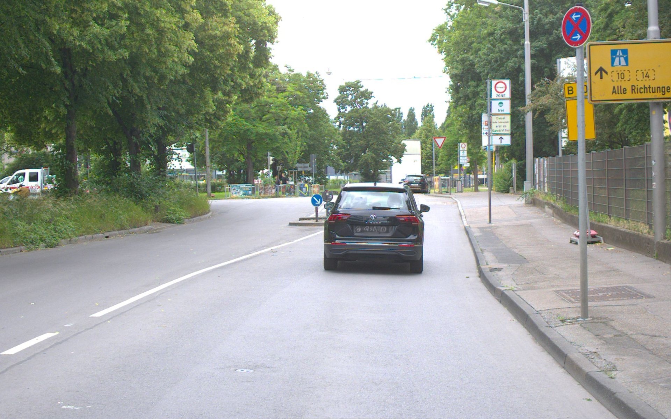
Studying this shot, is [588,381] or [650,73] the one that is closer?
[588,381]

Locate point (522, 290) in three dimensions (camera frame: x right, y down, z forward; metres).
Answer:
(2.57, 1.15, 16.25)

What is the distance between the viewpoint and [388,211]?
20579mm

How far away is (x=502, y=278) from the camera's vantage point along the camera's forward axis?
19.1 m

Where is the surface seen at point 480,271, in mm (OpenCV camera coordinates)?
(2760, 1235, 22545)

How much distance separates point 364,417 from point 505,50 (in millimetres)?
56819

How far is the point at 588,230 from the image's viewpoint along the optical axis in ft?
102

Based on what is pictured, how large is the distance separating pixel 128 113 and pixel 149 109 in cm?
79

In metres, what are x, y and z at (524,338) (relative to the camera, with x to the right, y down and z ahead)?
(2.00, 1.39, 12.49)

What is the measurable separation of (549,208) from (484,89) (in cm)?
3168

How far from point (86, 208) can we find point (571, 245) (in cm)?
1332

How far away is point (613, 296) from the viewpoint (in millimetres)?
14617

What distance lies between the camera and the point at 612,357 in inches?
399

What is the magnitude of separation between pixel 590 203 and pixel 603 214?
2.61m

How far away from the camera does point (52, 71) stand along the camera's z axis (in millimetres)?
35367

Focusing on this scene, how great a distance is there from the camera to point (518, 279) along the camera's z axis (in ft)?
61.7

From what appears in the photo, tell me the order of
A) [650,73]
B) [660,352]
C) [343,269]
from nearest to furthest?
1. [660,352]
2. [650,73]
3. [343,269]

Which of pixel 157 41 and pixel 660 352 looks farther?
pixel 157 41

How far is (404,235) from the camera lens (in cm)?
2055

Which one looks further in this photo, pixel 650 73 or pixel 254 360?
pixel 650 73

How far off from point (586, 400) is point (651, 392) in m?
0.60

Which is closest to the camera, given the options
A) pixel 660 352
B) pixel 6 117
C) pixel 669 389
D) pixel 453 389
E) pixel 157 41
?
pixel 669 389

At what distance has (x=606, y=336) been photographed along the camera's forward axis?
1127cm
